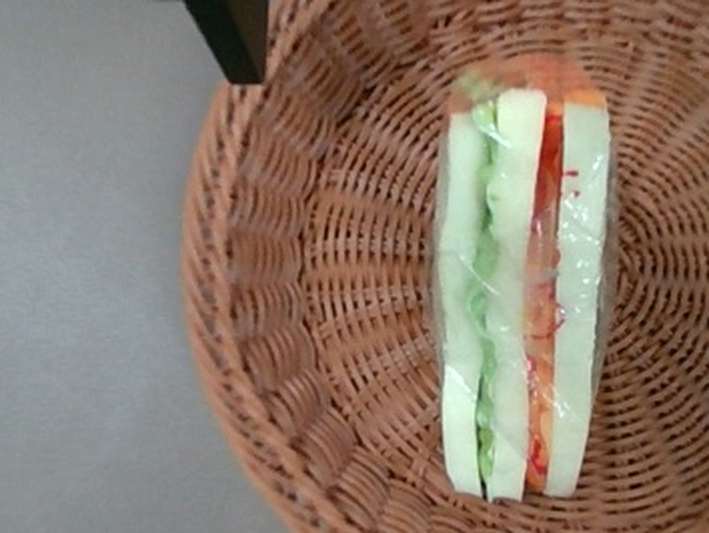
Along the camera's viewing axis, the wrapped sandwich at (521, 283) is 22.6cm out.
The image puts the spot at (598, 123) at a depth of 20.0cm.
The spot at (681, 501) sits 28.9cm from the camera.
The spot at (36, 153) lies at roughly 33.9cm from the camera.
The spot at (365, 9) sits 31.3cm from the camera.
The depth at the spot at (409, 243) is 31.5cm.
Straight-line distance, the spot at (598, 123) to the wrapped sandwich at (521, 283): 5.1cm.
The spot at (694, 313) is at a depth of 30.9cm.
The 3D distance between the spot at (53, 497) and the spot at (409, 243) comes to 17.5cm.
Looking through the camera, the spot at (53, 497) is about 30.9cm away.
